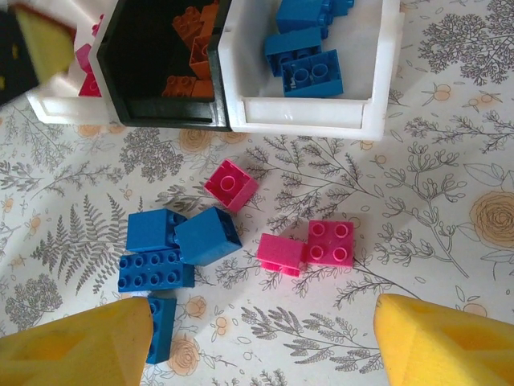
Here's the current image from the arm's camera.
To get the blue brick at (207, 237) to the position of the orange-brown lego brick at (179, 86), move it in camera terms 3.9 cm to the left, 13.8 cm up and 6.7 cm forward.
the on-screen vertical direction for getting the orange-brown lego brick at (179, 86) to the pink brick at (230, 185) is down
